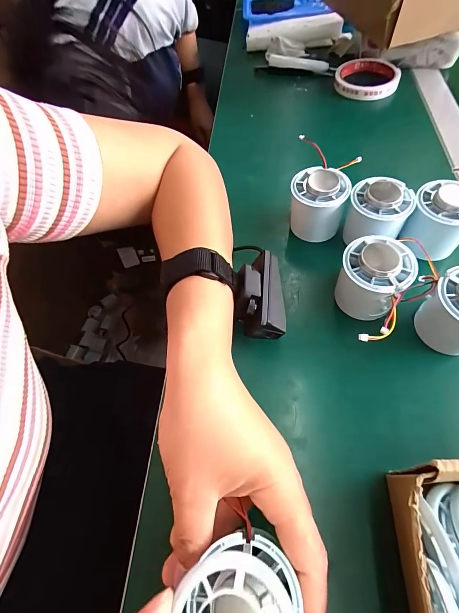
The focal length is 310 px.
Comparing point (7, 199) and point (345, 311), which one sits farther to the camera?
point (345, 311)

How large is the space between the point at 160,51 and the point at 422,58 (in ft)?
1.338

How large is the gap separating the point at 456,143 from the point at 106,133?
0.618 metres

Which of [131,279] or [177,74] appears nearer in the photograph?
[177,74]

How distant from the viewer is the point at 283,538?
15.9 cm

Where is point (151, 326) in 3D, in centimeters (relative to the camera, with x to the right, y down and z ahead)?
(-25.7, 6.6, 103.2)

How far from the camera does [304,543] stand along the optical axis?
155mm

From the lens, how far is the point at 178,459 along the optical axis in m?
0.168

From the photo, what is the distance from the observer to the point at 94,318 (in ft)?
3.561

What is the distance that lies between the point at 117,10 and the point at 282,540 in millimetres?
602

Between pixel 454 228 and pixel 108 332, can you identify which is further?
pixel 108 332

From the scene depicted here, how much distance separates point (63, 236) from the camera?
0.258 metres

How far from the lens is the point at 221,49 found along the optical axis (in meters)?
0.768

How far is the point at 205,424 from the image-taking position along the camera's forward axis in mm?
167

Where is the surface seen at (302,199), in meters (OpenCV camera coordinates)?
(0.069, -0.100, 0.282)

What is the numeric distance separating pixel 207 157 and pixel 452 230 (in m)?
0.238

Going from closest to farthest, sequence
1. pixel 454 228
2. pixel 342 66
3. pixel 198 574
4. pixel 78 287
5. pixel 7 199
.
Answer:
pixel 198 574, pixel 7 199, pixel 454 228, pixel 342 66, pixel 78 287

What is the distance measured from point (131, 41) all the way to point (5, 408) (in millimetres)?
505

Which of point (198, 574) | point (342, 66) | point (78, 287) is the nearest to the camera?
point (198, 574)

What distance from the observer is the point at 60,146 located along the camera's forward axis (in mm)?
218

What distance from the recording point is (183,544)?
16.8cm

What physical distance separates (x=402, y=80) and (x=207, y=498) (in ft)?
1.926

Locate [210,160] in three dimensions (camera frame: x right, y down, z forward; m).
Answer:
(-0.019, -0.151, 0.316)
